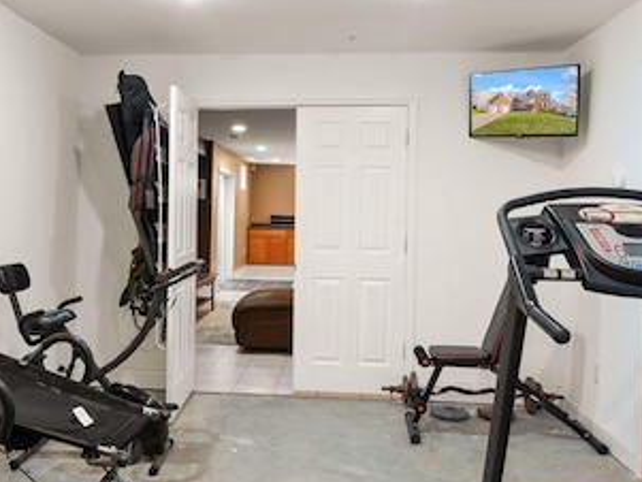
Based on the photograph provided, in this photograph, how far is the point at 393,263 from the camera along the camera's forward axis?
415 cm

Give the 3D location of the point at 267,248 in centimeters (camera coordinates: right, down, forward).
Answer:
(-126, 14, 1286)

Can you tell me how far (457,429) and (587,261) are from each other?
2.24 metres

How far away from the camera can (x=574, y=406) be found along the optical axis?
152 inches

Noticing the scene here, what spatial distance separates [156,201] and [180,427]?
4.55ft

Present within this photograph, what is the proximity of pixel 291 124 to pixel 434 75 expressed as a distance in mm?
3230

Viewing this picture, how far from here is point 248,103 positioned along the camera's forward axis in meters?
4.03

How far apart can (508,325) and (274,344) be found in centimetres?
361

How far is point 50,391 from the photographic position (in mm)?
2391

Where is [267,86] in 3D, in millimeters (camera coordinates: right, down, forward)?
(-400, -1120, 4027)

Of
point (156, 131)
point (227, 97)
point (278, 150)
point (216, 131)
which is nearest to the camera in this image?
point (156, 131)

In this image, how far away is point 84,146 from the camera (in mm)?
3972

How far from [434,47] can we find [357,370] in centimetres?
232

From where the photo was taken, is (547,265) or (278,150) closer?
(547,265)

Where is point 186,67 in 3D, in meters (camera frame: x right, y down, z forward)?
(-0.99, -1.27, 4.02)

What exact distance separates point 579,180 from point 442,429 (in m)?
1.80

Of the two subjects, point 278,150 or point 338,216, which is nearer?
point 338,216

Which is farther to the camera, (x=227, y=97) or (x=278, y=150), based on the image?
(x=278, y=150)

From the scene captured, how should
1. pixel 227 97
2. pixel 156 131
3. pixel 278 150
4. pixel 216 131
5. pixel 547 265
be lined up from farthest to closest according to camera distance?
pixel 278 150
pixel 216 131
pixel 227 97
pixel 156 131
pixel 547 265

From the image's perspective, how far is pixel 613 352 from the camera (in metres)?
3.40

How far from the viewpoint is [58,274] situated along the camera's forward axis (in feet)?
12.3

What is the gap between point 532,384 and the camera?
150 inches

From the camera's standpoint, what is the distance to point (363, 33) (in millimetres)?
3587
